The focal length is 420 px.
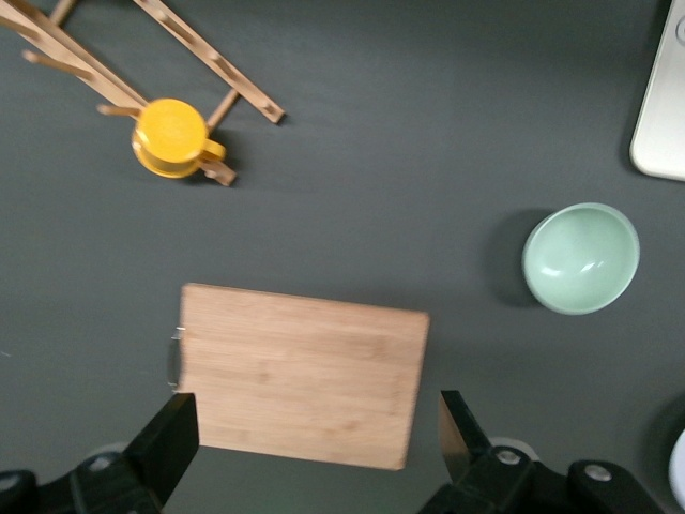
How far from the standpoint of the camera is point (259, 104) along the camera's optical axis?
49.5 centimetres

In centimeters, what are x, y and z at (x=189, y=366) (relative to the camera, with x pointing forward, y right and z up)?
(57.8, -21.8, -14.7)

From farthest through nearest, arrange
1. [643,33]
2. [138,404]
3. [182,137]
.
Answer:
[138,404] > [643,33] > [182,137]

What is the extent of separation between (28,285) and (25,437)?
0.24 m

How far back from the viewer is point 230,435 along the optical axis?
599 mm

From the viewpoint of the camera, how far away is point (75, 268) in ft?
1.85

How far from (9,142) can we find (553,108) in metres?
0.70

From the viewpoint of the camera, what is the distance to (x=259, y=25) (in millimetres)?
504

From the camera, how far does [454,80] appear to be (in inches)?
20.18

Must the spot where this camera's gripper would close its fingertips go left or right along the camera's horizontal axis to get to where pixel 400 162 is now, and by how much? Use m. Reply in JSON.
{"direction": "right", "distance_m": 0.081}

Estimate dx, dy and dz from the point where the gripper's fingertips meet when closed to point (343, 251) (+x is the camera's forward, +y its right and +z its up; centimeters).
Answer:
(39.1, 0.7, 7.6)

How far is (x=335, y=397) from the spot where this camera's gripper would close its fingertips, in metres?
0.44

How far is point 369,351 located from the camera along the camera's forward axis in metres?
0.57

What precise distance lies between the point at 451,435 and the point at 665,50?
1.960 feet

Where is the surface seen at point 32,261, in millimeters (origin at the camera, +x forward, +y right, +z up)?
(565, -430, 0)

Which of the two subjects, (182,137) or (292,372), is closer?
(182,137)

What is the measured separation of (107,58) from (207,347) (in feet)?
1.28

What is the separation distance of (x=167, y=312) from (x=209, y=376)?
0.11 meters

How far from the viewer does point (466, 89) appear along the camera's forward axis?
0.51 metres

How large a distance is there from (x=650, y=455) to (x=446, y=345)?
1.146 ft

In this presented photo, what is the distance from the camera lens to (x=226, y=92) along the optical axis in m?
0.52

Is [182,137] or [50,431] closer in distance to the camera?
[182,137]

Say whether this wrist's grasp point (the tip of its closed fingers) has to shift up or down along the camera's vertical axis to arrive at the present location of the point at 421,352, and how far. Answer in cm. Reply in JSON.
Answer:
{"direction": "down", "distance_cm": 6.2}

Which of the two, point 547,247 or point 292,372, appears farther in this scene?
point 292,372

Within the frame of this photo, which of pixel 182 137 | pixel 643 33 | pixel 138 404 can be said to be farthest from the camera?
pixel 138 404

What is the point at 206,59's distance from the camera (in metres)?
0.47

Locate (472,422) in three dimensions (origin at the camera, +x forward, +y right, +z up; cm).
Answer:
(12.5, 3.8, -4.9)
